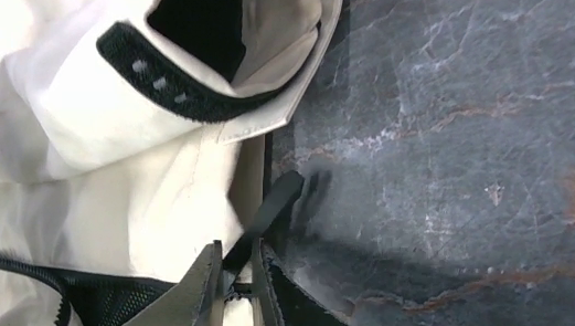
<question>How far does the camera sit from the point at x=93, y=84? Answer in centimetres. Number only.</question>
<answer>13.3</answer>
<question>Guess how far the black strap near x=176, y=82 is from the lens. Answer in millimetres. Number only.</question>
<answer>110</answer>
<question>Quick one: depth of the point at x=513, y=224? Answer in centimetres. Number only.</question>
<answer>11.6</answer>
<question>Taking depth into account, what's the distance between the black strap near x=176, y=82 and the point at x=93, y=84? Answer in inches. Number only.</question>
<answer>1.5</answer>
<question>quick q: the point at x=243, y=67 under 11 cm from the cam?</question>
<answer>No.</answer>
